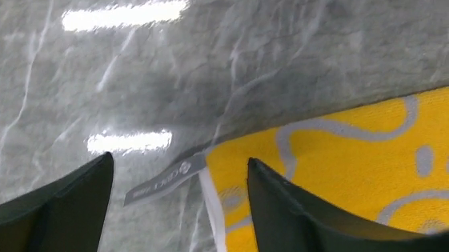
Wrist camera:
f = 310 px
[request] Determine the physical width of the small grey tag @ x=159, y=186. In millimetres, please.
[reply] 14 millimeters
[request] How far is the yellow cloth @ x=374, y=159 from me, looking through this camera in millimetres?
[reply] 194 millimeters
